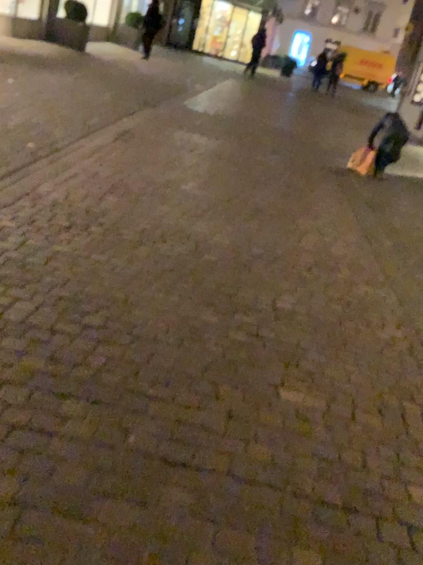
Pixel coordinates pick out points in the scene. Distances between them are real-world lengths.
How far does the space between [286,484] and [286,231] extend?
10.0ft

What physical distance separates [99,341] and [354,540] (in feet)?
4.18

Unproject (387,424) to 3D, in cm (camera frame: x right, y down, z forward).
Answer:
(73, 59, 262)

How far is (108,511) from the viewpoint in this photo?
175 cm

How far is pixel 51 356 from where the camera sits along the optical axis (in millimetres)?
2440

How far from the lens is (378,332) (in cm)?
357

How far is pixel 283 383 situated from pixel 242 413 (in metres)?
0.37

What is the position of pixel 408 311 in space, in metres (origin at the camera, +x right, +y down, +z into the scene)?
(1.27, 0.19, 4.04)

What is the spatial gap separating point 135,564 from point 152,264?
7.08 ft

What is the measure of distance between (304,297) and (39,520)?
2345 mm

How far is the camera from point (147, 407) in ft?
7.44

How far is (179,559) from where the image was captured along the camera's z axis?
165 centimetres

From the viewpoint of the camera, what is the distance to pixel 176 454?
2049mm

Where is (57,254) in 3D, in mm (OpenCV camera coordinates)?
(-813, -144, 3407)

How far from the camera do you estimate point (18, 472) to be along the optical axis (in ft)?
5.95

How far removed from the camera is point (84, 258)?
11.3ft

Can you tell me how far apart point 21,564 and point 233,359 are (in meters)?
1.39

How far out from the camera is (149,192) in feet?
16.4
